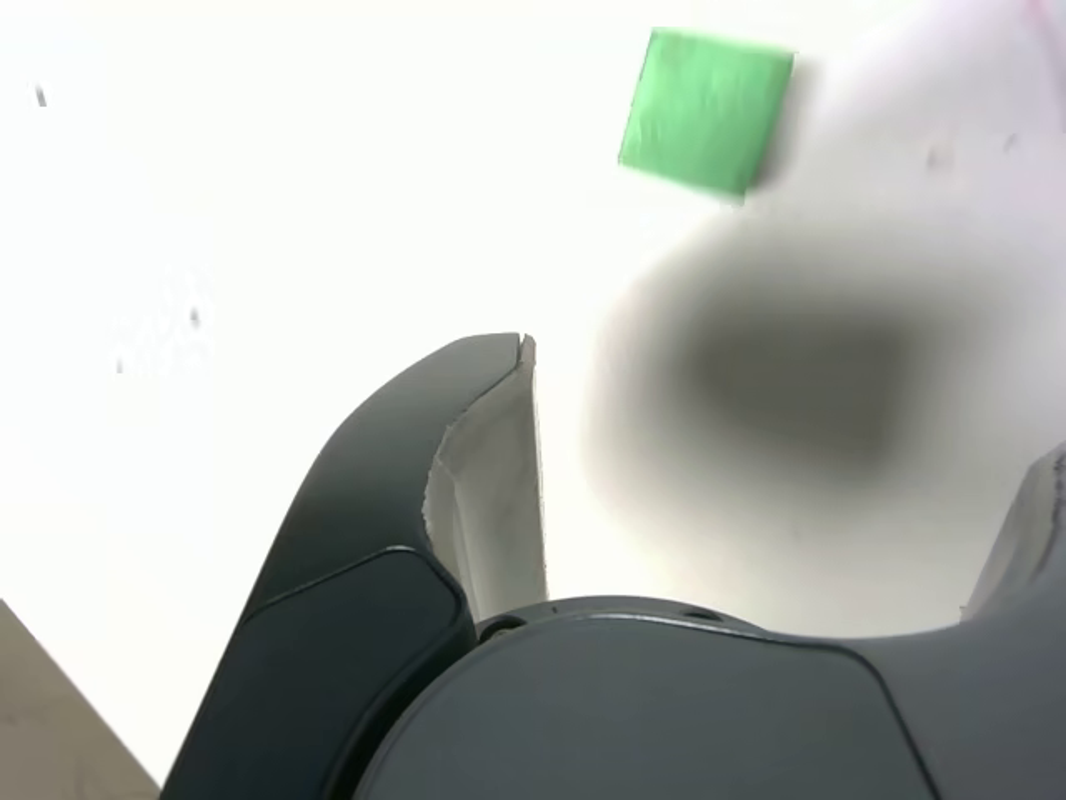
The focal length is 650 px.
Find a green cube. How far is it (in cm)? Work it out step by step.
Pixel: (708, 99)
Edges: (635, 92), (774, 127)
Span in pixels = sqrt((774 - 635)^2 + (127 - 92)^2) = 143 px
True span: about 4.0 cm
Distance = focal length * true span / span in pixels = 650 * 4.0 / 143 = 18.2 cm
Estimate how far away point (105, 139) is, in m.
0.273
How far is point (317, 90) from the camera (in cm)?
24.5
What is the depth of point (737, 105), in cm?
18.1
